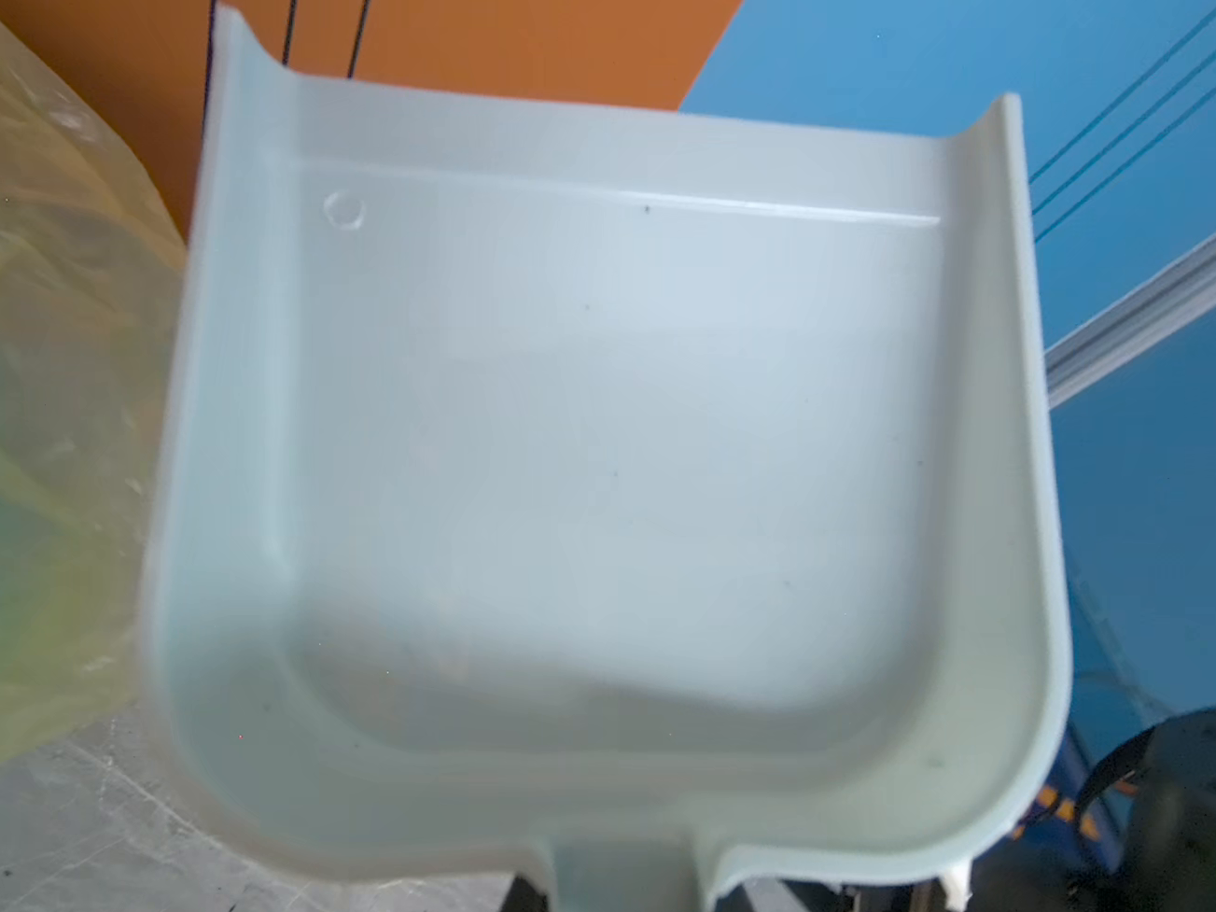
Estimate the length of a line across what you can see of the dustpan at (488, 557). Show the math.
Physical span ~ 12.5 cm
Endpoints: (155, 521), (1067, 622)
Span in the image = sqrt((1067 - 155)**2 + (622 - 521)**2) = 918 px
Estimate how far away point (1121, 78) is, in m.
0.483
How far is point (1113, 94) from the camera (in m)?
0.493
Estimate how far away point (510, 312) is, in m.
0.113
